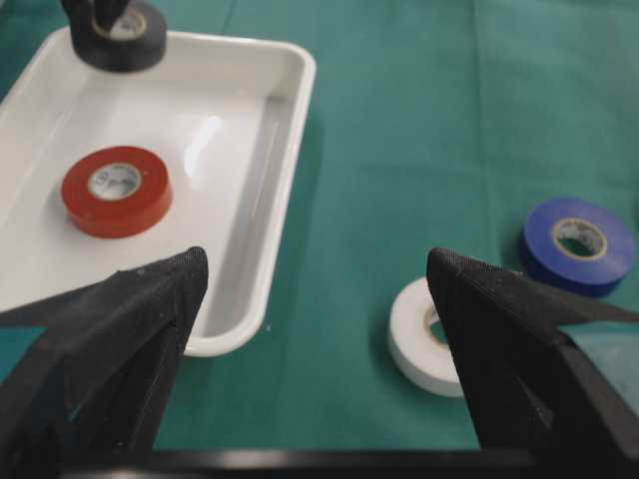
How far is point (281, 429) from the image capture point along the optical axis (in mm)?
354

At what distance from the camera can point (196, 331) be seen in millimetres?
391

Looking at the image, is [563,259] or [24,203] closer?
[563,259]

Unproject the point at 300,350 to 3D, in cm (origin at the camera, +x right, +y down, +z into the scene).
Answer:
(-0.6, 7.0, 38.5)

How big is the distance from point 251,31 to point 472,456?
0.565m

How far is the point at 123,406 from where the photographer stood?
0.130 metres

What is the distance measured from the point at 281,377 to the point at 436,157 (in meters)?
0.223

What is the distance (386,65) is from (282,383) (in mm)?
323

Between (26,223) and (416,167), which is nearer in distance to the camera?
(26,223)

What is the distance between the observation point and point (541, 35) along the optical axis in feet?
2.000

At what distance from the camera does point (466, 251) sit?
438mm

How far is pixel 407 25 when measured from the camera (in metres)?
0.612

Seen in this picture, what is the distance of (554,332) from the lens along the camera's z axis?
9.9 cm

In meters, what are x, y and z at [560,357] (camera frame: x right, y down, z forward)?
(0.036, 0.018, 0.091)

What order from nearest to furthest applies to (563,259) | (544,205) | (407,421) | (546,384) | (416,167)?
(546,384)
(407,421)
(563,259)
(544,205)
(416,167)

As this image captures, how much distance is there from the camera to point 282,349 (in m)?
0.385

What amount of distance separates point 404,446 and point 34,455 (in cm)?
29.0

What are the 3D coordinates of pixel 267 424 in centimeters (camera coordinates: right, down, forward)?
(-2.4, 10.6, 35.5)

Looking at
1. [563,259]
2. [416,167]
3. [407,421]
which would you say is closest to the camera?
[407,421]

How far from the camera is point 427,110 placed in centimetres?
53.3

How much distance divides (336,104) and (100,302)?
0.439 m

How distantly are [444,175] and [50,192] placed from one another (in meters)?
0.292

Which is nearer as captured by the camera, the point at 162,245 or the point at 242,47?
the point at 162,245
